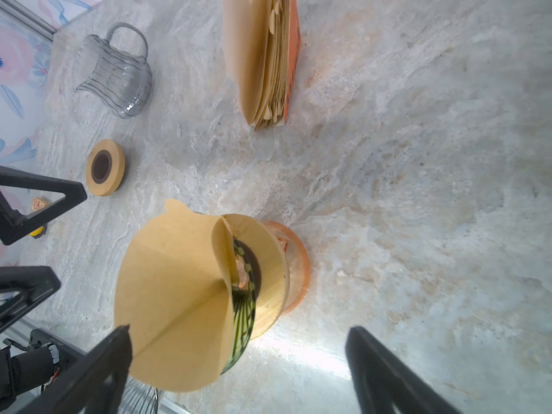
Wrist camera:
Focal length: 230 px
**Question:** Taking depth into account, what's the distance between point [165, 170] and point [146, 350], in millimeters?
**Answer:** 291 mm or so.

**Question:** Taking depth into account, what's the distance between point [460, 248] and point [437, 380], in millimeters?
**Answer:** 111 mm or so.

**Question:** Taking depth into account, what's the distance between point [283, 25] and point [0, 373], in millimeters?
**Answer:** 619 mm or so.

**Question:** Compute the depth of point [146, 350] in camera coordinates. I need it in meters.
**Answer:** It's roughly 0.135 m from the lens.

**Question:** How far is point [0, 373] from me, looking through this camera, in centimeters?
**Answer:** 30.9 cm from the camera.

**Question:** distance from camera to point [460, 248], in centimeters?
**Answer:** The camera is 23.6 cm from point [460, 248].

